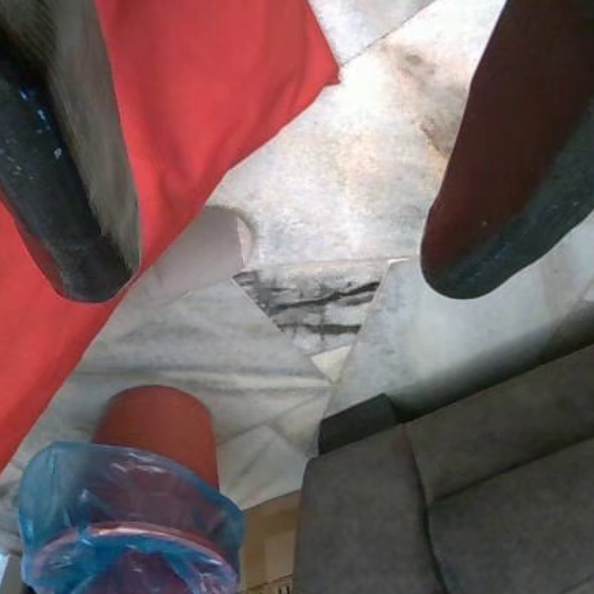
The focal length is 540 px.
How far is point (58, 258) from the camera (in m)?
0.075
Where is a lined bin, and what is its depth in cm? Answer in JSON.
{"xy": [135, 530], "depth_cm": 63.1}
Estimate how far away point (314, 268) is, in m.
0.727
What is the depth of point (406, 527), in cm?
67.3
